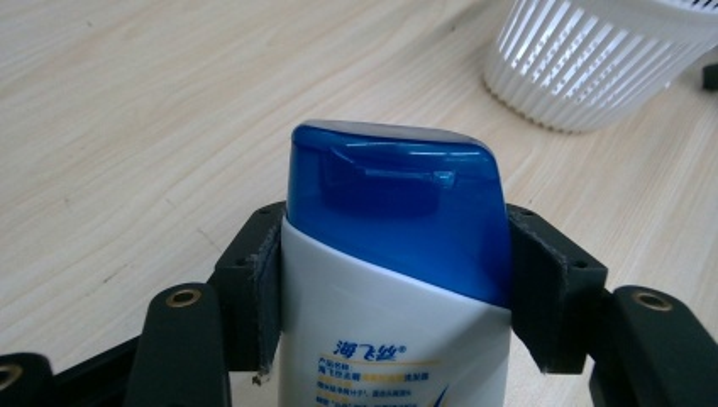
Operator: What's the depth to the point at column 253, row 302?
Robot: 0.069 m
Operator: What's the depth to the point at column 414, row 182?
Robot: 0.074 m
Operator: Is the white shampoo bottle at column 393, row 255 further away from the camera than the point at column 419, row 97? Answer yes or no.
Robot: no
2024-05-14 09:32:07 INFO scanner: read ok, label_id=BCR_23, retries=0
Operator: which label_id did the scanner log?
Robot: BCR_23
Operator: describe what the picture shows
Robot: A black gripper holds a white shampoo bottle with a blue cap over a light wood-look surface, with a white slotted basket at the top right.
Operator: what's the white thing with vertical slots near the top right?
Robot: a plastic basket
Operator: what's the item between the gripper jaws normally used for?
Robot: washing hair
